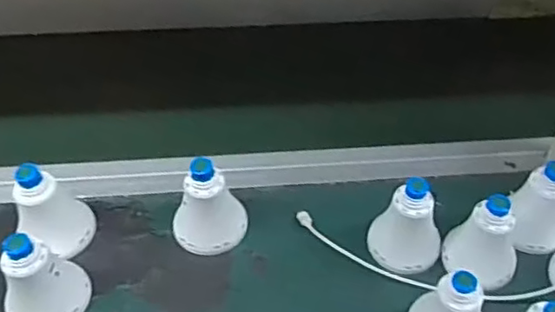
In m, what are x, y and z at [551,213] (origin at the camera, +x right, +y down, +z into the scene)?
(0.243, 0.051, 0.532)

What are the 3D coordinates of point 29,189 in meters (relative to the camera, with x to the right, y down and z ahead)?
(-0.199, 0.027, 0.521)

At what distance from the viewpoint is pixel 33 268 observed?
0.484 m

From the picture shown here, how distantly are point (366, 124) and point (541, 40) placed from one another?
286 mm

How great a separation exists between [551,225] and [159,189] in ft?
1.222

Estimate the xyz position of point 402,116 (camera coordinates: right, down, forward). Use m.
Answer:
(0.145, -0.045, 0.707)

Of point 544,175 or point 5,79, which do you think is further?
point 5,79

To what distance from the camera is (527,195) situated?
531 mm

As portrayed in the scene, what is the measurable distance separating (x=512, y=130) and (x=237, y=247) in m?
0.337

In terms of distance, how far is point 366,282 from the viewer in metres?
0.540

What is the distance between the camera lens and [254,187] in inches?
23.59

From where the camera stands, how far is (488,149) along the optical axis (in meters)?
0.647

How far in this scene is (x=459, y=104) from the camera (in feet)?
2.365

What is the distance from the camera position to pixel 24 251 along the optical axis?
478mm

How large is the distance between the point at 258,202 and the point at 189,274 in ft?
0.306

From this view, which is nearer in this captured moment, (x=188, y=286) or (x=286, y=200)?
(x=188, y=286)

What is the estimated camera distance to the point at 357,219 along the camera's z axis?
0.578m

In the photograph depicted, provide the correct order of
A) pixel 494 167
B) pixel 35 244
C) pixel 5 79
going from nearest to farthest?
pixel 35 244
pixel 494 167
pixel 5 79

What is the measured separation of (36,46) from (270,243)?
0.483 meters

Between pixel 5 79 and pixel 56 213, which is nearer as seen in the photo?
pixel 56 213

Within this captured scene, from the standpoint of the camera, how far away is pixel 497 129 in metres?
0.678

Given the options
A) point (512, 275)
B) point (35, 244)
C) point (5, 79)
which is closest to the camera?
point (35, 244)

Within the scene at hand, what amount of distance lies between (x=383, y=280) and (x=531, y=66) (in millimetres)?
411
